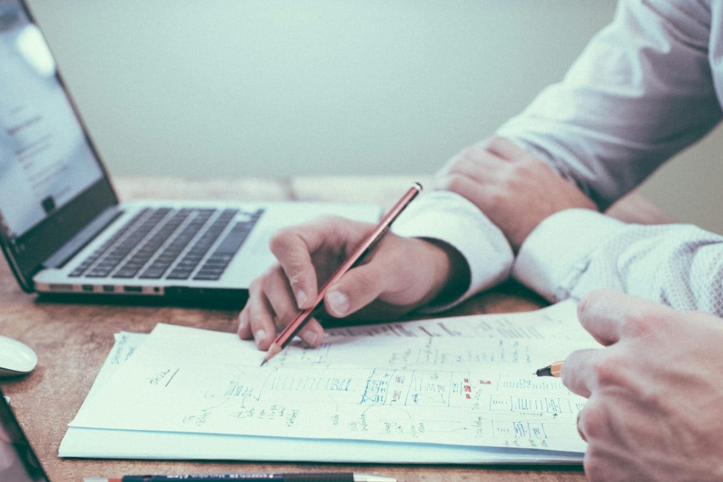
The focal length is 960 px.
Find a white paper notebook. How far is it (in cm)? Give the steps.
Location: (340, 396)
Endpoints: (77, 414), (576, 396)
Span in the image = √((576 − 77)² + (414 − 396)²) = 499 px
True span ≈ 27.2 cm
Distance from the camera = focal length × true span / span in the image = 960 × 27.2 / 499 = 52.3 cm
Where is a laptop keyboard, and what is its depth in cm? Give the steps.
Location: (170, 244)
Endpoints: (68, 273), (255, 224)
Span in the image = √((255 − 68)² + (273 − 224)²) = 193 px
True span ≈ 14.9 cm
Distance from the camera = focal length × true span / span in the image = 960 × 14.9 / 193 = 74.1 cm
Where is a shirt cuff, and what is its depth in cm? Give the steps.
Location: (460, 238)
Endpoints: (418, 198), (499, 281)
Span in the image = √((499 − 418)² + (281 − 198)²) = 116 px
True span ≈ 8.5 cm
Distance from the camera = focal length × true span / span in the image = 960 × 8.5 / 116 = 70.3 cm
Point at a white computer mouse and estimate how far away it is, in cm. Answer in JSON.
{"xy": [4, 354], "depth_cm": 56.9}
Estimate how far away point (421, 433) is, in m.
0.493
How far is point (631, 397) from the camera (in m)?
0.452
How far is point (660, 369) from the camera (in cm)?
44.8
